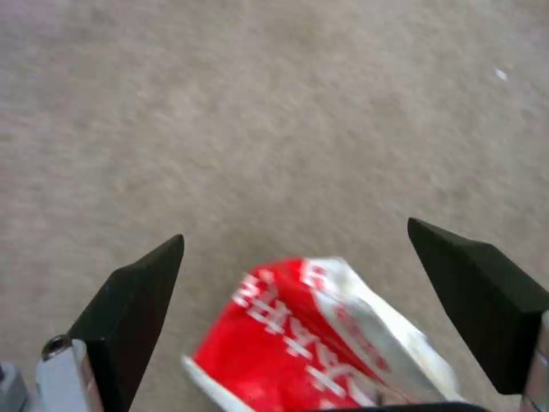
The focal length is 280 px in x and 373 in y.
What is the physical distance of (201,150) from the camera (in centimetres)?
22.5

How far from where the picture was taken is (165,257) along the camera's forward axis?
0.353 ft

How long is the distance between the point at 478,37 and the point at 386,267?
10.88 inches

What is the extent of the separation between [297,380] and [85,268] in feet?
0.467

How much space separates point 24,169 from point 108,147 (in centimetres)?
5.5

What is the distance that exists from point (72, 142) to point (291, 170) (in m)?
0.169

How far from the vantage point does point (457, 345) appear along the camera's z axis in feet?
0.623

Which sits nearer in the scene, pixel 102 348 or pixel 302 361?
pixel 102 348

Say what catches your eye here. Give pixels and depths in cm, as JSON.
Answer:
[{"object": "red-and-white wrapper", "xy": [308, 337], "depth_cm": 16.2}]

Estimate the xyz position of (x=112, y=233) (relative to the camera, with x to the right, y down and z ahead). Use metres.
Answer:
(-0.110, 0.016, 0.191)

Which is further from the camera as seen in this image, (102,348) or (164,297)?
(164,297)

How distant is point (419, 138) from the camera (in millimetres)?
258

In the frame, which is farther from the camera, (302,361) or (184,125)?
(184,125)

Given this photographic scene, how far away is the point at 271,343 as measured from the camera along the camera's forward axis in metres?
0.161

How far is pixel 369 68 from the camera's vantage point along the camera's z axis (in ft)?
0.947

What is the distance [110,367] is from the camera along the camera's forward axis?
0.073 metres

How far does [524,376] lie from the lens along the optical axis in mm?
74

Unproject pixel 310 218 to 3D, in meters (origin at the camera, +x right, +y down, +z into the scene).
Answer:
(0.028, 0.009, 0.213)
